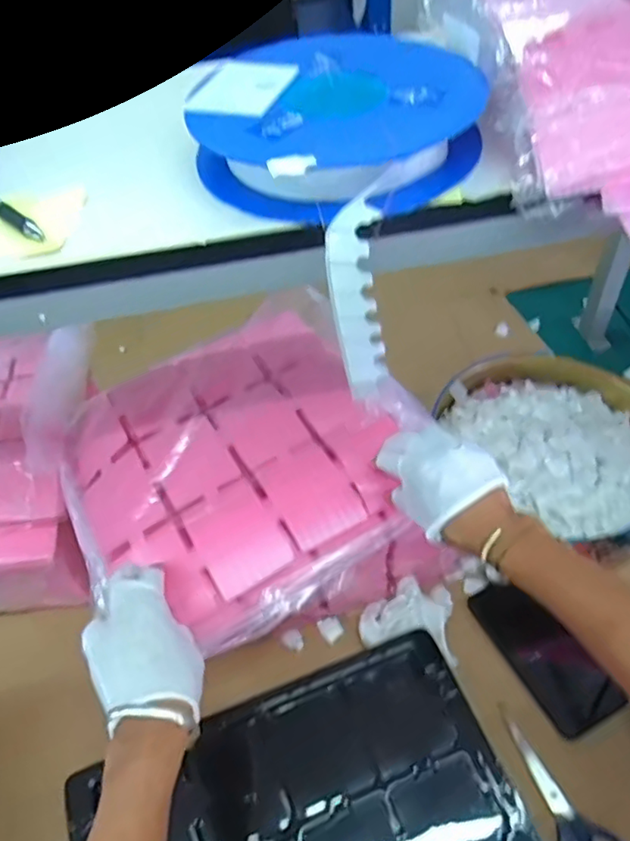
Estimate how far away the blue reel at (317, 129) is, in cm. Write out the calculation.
Endpoints: (187, 131), (488, 85)
True size ≈ 22.1 cm
Apparent size = √((488 - 187)² + (131 - 85)²) = 304 px
Focal length ≈ 610 px
Distance = focal length · true size / apparent size = 610 · 22.1 / 304 = 44.3 cm
